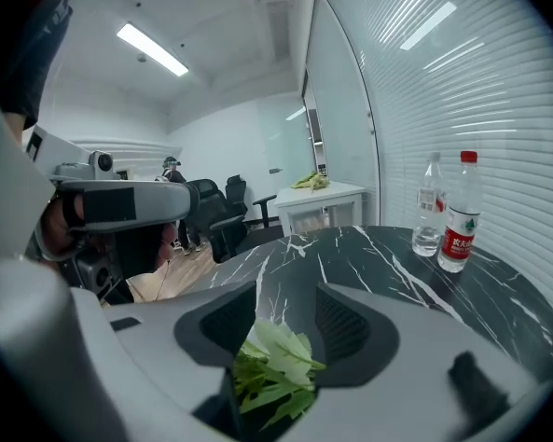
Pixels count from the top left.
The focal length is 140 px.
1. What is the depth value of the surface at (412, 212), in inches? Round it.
About 18 in from the camera.
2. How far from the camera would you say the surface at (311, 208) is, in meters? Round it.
I'd estimate 0.91 m.
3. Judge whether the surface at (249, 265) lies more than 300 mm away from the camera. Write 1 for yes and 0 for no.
1
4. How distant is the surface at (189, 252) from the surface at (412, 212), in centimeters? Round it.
~299 cm
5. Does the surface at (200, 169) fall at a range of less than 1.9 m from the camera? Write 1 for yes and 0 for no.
0
